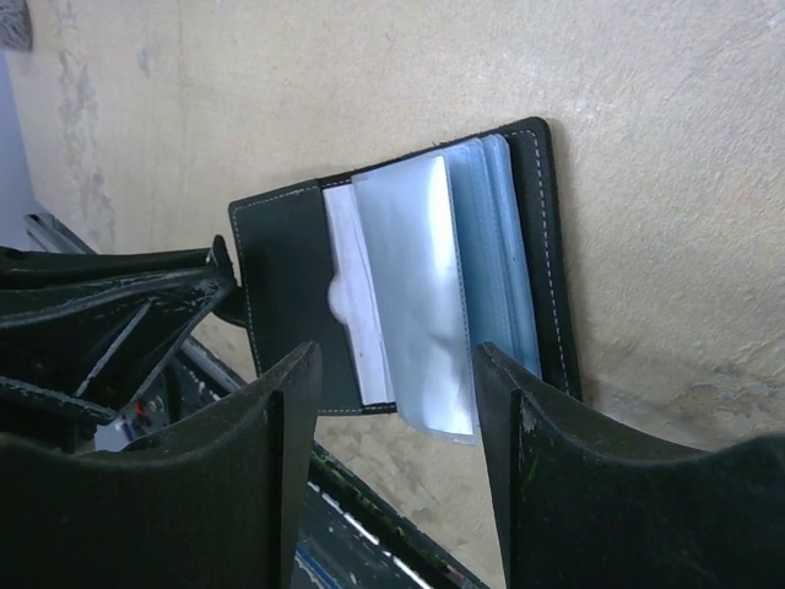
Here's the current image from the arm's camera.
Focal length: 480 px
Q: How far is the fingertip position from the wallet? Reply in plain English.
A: About 3.3 centimetres from the wallet.
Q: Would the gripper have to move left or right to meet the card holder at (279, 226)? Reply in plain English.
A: Left!
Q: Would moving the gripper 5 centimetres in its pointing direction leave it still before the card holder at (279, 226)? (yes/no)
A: Yes.
